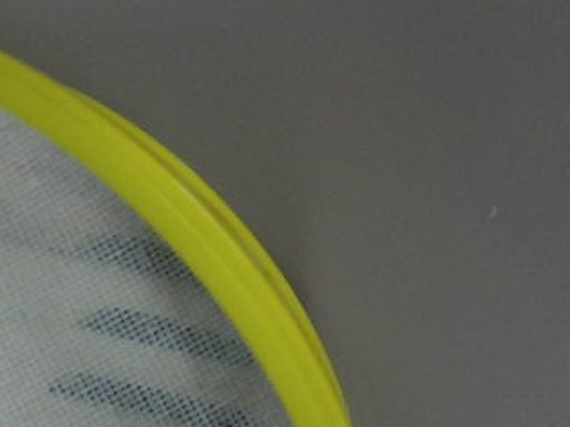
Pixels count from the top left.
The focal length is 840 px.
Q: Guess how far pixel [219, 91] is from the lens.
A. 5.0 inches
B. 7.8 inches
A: B.
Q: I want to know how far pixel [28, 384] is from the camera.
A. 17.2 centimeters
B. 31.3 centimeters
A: A.
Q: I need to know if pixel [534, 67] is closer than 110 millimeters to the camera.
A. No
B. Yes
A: A.
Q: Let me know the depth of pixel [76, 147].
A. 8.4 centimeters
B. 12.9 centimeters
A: B.
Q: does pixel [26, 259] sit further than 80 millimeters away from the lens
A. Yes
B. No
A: A.
